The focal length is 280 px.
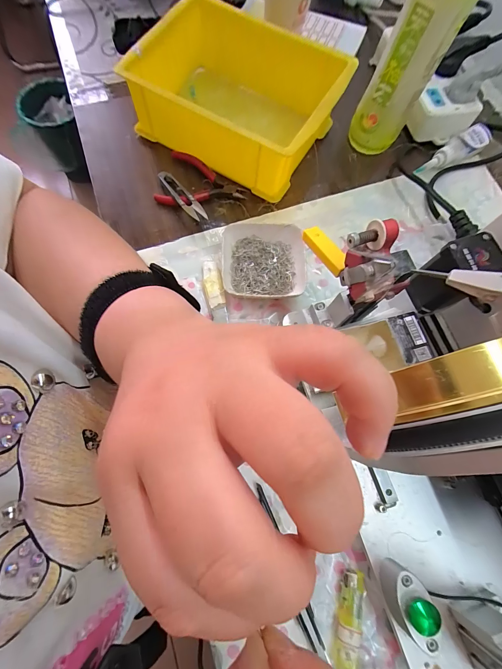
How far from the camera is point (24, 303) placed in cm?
15.5

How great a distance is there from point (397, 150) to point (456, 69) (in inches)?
4.84

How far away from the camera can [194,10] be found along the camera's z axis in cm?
41.0

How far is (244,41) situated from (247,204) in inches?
8.48

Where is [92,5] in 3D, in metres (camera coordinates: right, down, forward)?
(-0.282, -0.554, 0.528)

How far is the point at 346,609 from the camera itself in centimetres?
23.4

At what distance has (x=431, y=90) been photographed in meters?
0.444

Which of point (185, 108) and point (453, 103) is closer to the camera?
point (185, 108)

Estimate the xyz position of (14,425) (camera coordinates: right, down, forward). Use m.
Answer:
(-0.126, 0.050, 0.127)

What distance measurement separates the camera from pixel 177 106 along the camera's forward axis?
346 millimetres

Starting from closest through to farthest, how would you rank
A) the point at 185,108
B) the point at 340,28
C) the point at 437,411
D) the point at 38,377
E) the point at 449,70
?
the point at 437,411 → the point at 38,377 → the point at 185,108 → the point at 449,70 → the point at 340,28

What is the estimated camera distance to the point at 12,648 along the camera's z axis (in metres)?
0.100

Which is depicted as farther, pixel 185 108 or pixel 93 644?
pixel 185 108

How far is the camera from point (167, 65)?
1.392 feet

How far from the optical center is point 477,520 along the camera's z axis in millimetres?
263

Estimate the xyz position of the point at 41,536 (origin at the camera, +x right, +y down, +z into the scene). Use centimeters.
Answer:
(-12.1, 11.8, 13.2)

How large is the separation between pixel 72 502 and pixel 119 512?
12.9 cm

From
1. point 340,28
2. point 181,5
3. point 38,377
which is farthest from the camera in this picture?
point 340,28

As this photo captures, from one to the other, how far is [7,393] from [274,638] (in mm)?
158

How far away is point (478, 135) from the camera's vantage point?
44.9 cm

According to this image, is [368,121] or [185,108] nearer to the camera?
[185,108]

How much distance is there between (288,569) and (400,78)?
479mm

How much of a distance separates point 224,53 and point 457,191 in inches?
14.96
